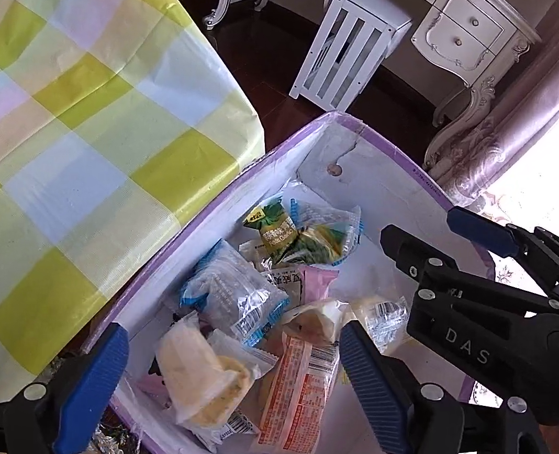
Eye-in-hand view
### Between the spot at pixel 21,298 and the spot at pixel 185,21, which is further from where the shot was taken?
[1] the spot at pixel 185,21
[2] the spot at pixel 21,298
[1] the spot at pixel 185,21

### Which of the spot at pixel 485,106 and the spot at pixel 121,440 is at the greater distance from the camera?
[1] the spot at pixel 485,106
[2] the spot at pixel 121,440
[1] the spot at pixel 485,106

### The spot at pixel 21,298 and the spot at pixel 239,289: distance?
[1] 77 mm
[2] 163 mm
[2] 163 mm

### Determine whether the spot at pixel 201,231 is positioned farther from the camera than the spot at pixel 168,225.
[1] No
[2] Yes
[2] Yes

